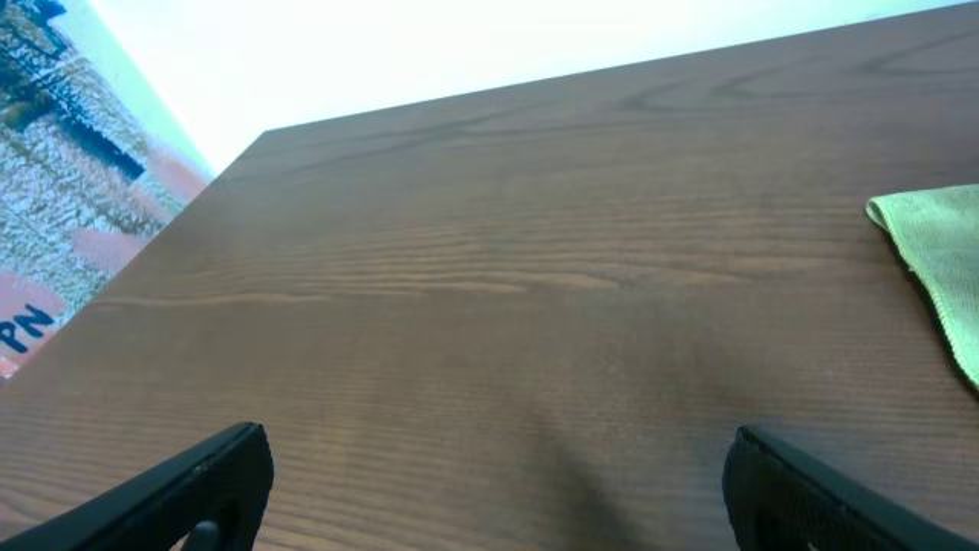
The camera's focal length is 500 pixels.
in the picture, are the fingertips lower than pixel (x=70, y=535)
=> no
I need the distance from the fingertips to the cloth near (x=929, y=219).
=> approx. 32.7cm
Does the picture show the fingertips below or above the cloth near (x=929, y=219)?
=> below
